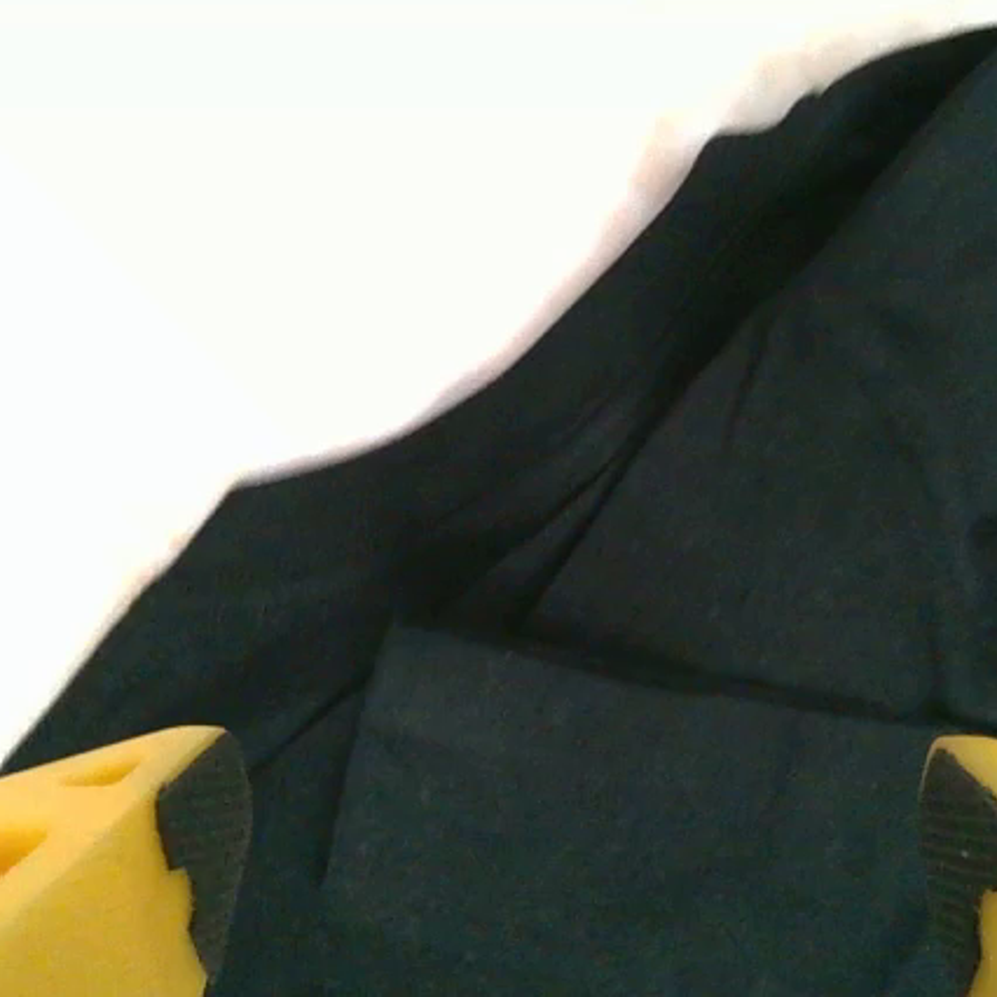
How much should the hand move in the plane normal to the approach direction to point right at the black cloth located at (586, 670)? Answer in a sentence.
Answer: It's 0.1 cm to the right and 5.6 cm down in the gripper's frame.
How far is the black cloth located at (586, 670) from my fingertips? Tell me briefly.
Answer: 10.0 cm, roughly.
